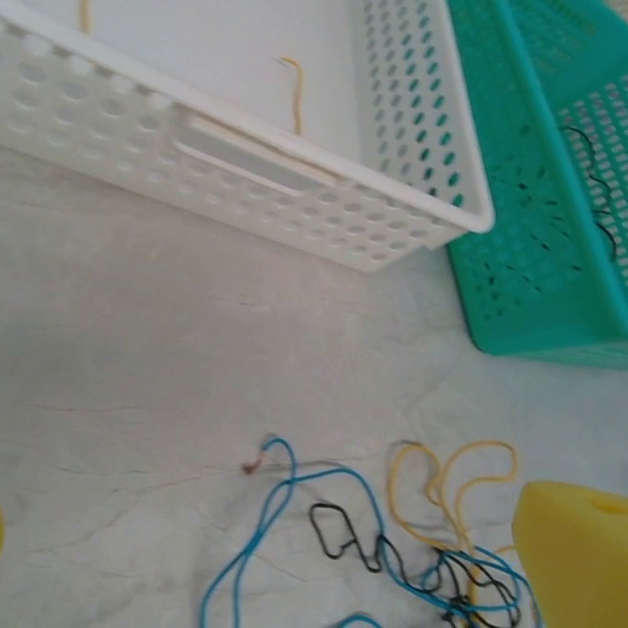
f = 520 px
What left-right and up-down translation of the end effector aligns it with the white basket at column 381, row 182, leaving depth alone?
54 millimeters to the right, 28 millimeters up
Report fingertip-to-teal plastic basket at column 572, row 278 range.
249 millimeters
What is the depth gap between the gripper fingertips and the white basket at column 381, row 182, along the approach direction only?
152 millimeters
